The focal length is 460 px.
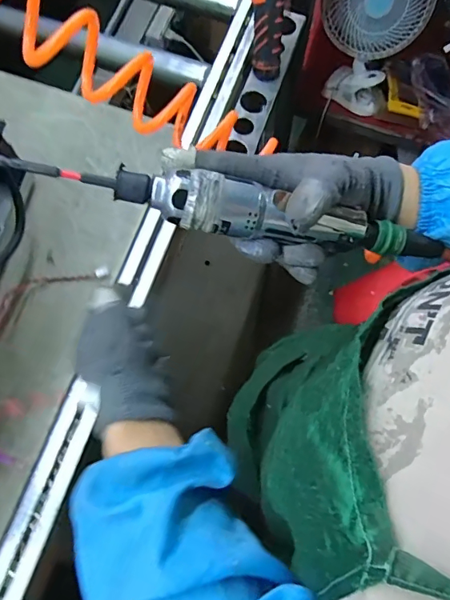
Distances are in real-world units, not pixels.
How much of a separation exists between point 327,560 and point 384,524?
1.69 inches

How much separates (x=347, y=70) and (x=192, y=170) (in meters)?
0.868

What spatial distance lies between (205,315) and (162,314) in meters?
0.120

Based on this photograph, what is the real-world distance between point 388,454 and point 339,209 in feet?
0.581

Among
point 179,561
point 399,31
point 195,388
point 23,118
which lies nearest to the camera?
point 179,561

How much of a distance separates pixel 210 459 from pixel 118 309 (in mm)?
149

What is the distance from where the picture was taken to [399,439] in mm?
221

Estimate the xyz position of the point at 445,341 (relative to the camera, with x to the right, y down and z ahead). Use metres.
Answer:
(0.113, 0.021, 0.230)

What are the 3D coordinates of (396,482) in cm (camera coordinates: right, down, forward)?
(7.7, 8.2, 20.5)

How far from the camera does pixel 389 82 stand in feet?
3.188

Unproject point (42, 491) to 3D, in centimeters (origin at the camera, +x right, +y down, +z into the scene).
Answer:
(-19.8, 20.9, 51.4)

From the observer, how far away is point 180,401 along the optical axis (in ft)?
3.974

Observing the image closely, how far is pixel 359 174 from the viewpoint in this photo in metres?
0.311

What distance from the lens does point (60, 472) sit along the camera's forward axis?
521mm

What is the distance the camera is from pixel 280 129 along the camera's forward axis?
1155mm

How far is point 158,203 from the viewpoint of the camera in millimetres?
314

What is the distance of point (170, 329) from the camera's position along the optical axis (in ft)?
4.082

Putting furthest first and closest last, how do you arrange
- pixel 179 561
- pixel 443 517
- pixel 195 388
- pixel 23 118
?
1. pixel 195 388
2. pixel 23 118
3. pixel 179 561
4. pixel 443 517

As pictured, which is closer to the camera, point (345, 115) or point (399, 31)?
point (399, 31)

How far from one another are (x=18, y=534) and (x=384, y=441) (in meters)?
0.451

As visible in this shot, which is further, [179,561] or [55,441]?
[55,441]

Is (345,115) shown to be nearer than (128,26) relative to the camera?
No

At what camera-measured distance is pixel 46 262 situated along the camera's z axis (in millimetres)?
564
